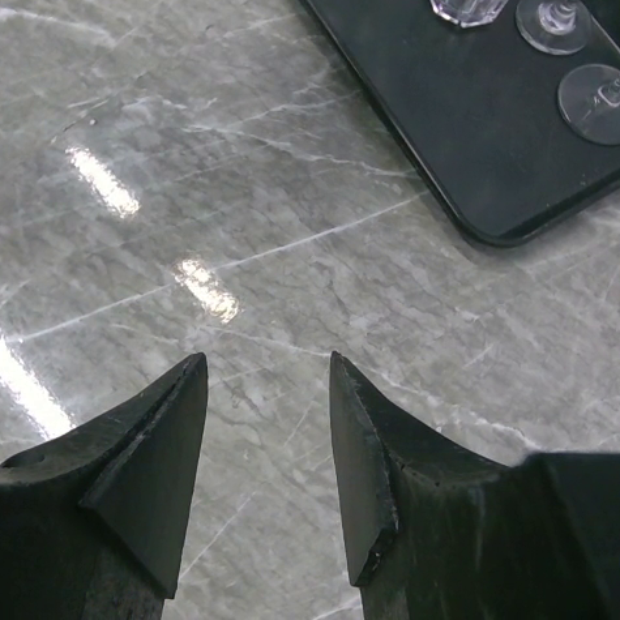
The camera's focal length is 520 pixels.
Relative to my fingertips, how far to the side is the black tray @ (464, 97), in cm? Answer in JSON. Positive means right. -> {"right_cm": 14.5}
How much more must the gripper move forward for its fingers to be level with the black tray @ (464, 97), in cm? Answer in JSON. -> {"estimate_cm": 30.3}
